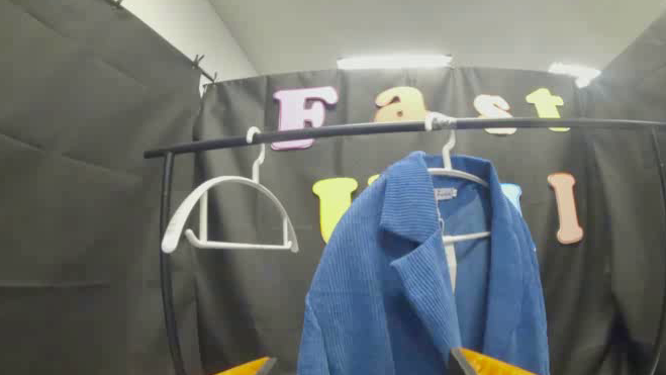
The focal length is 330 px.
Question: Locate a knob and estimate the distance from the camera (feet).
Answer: Knob not found.

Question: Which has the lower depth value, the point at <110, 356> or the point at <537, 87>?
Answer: point at <110, 356>

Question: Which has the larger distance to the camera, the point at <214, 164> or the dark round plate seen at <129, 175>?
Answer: Not found.

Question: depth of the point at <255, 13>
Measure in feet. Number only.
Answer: 7.3

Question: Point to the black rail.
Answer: <402, 127>

